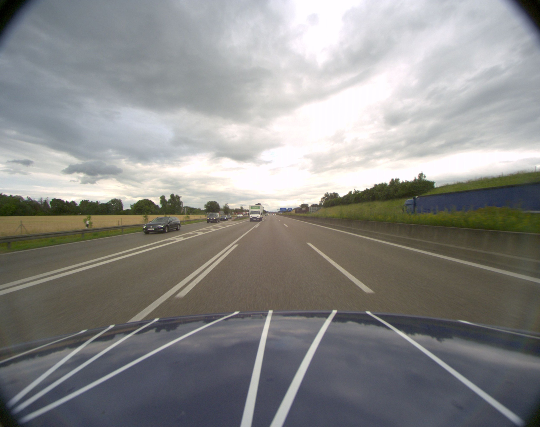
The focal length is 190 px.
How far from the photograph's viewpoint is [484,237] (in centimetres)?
548

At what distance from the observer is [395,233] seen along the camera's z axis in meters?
9.39

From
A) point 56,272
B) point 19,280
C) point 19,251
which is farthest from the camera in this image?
point 19,251

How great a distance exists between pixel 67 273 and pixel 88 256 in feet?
10.1

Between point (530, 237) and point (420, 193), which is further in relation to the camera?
point (420, 193)

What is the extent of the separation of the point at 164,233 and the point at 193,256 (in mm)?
10891

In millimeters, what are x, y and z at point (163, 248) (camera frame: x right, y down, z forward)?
(-5499, 1676, 9649)

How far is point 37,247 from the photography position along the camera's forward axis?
1028cm

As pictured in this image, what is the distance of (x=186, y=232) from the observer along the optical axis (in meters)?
17.7

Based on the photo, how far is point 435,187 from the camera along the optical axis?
52.6 metres

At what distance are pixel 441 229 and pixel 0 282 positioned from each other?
1391 cm

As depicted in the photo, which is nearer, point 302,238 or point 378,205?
point 302,238

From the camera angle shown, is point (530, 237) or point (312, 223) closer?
point (530, 237)

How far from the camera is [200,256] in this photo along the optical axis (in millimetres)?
7572

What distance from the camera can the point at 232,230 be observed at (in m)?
19.1

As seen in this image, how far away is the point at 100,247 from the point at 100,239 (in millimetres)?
4753

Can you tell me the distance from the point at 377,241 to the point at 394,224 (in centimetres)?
124

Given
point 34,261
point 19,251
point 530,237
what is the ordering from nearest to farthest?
point 530,237 < point 34,261 < point 19,251

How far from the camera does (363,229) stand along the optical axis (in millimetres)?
12665

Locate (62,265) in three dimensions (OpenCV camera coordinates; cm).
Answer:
(-744, 176, 676)

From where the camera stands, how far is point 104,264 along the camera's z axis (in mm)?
6742

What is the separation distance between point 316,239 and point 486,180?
52.4 metres

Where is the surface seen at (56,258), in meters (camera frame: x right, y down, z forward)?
(-9.00, 1.79, 7.96)
